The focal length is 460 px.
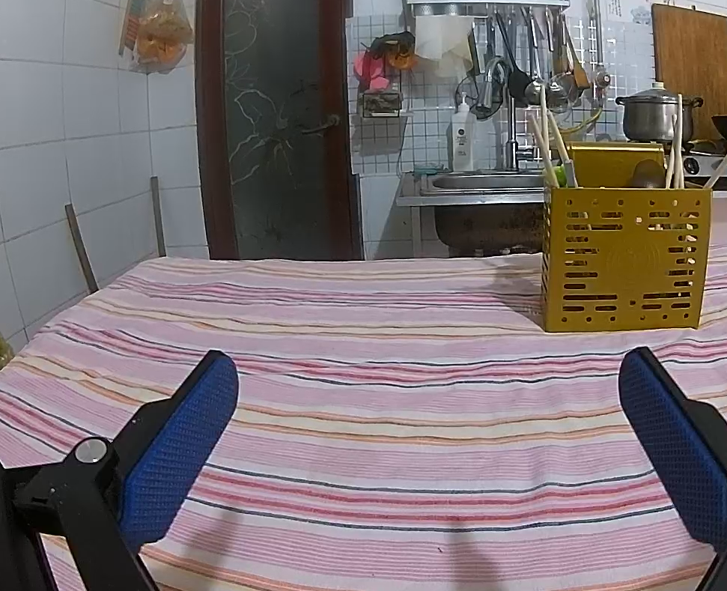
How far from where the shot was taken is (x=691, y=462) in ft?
0.207

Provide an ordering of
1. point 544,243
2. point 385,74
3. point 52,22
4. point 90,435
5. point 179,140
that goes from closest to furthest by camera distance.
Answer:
point 90,435 < point 544,243 < point 52,22 < point 385,74 < point 179,140

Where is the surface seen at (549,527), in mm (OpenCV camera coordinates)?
(84, 117, 192)

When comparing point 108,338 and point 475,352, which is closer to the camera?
point 475,352

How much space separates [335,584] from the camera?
0.582 feet

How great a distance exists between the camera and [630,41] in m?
1.368

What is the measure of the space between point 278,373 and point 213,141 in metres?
1.631

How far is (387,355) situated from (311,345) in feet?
0.223

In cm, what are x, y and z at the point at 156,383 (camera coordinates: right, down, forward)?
(-16.5, 7.4, 33.8)

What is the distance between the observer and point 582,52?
1400 millimetres

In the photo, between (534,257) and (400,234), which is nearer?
(534,257)

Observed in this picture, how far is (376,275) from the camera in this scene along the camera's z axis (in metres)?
0.556

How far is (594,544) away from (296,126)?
1731 millimetres

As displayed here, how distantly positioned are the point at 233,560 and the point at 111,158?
1689mm

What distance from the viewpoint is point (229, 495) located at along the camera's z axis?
9.15 inches

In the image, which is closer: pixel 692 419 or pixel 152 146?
pixel 692 419

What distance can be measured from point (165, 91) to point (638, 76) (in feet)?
6.342

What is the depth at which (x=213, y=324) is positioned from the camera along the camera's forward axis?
1.445ft

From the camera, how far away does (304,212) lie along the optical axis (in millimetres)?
1804

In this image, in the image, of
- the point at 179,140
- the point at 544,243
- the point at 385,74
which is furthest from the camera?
the point at 179,140

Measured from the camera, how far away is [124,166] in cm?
158.5

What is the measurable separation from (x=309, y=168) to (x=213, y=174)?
0.414 m

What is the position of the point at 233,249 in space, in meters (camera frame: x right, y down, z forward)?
(-0.548, -0.179, 1.894)
